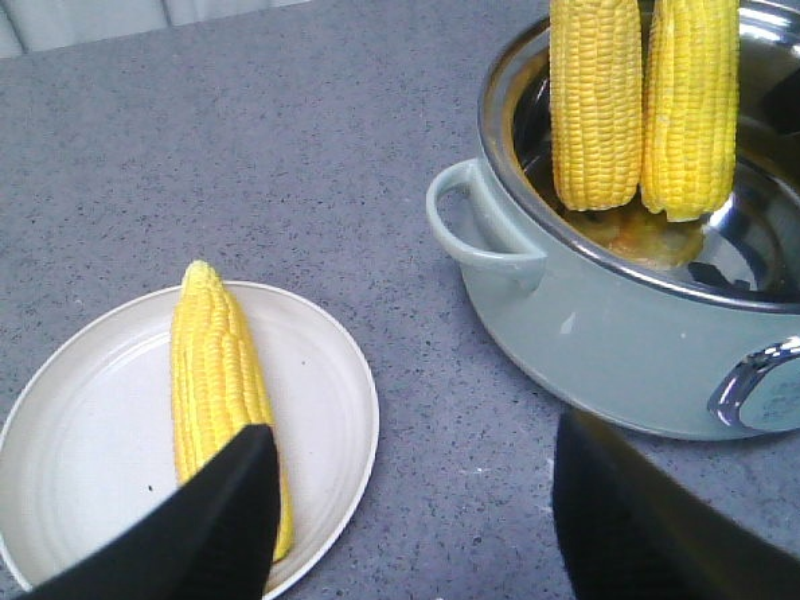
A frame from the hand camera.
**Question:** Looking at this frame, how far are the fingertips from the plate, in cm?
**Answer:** 31.8 centimeters

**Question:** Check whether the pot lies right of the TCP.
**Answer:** yes

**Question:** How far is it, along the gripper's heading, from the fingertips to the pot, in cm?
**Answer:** 15.1 centimeters

